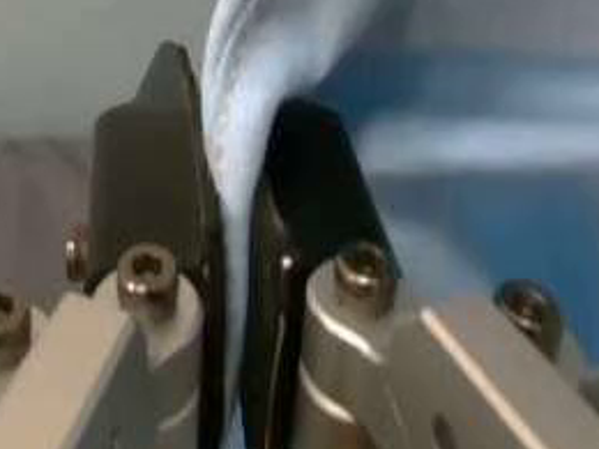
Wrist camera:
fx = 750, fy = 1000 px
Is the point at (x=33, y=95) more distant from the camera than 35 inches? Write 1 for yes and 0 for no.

0

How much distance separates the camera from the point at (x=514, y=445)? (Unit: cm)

7.3 centimeters

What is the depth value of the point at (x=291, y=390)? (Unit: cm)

10.8 centimeters

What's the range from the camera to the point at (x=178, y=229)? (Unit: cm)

10.1 centimeters

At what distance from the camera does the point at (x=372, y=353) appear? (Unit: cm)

9.2 centimeters

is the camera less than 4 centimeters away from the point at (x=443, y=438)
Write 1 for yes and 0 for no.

0

